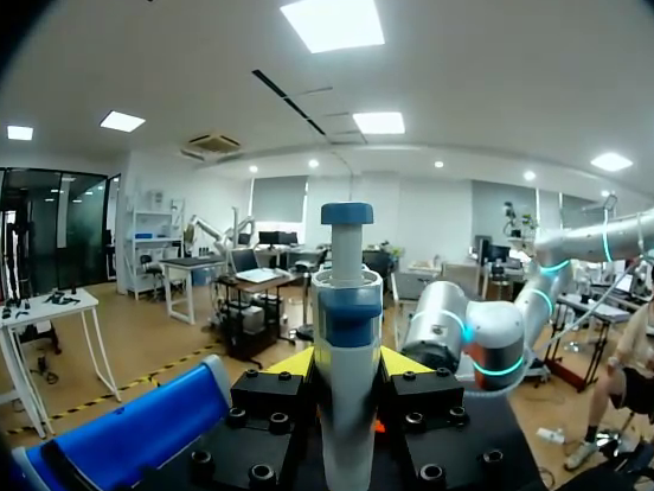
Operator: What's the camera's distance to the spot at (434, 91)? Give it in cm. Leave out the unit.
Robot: 199.5
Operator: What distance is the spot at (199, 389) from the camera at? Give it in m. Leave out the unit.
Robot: 0.218
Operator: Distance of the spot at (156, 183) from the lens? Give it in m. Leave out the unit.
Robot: 3.908
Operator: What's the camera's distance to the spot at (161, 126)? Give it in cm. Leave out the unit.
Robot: 271.4
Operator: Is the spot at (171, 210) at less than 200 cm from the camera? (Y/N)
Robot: N
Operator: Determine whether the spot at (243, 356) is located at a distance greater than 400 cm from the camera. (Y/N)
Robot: N
